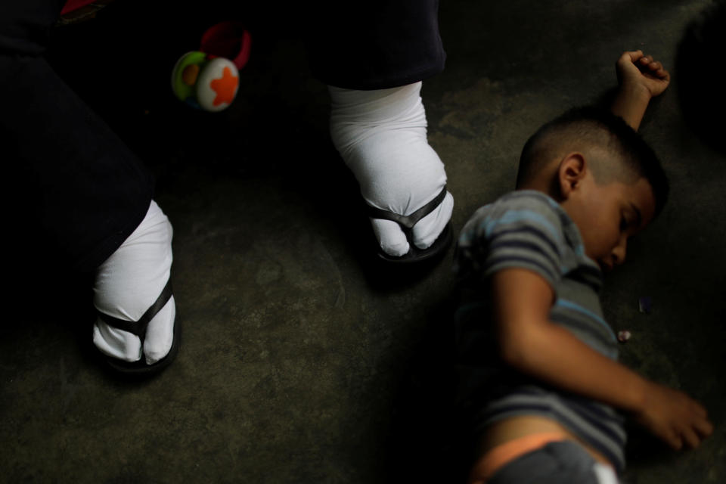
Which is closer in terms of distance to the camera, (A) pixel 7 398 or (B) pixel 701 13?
(B) pixel 701 13

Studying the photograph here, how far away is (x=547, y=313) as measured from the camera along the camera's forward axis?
0.67 metres

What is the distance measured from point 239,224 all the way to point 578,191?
66cm

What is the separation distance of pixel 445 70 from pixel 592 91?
0.31 metres

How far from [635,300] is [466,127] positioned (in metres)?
0.47

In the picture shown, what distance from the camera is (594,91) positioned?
112 centimetres

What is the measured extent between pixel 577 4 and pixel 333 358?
0.94 m

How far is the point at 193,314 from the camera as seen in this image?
1037mm

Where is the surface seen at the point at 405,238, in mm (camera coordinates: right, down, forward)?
(76, -6, 962)

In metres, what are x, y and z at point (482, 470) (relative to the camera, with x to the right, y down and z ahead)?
(0.15, 0.28, 0.67)

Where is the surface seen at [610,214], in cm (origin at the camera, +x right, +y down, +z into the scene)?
(35, -4, 76)

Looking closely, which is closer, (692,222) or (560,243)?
(560,243)

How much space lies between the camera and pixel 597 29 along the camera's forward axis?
1171 mm

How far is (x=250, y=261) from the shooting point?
1072mm

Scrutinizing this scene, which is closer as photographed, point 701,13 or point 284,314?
point 701,13

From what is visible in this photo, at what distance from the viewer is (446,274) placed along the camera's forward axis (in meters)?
1.01

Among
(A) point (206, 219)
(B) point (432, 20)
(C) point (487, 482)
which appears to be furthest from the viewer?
(A) point (206, 219)

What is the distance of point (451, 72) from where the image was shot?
118 cm

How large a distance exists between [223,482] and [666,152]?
1.01 m

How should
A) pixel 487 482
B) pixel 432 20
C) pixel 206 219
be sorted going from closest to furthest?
pixel 487 482 < pixel 432 20 < pixel 206 219

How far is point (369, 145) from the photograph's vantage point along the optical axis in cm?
98

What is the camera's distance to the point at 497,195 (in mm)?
1062

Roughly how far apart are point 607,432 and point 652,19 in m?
0.91
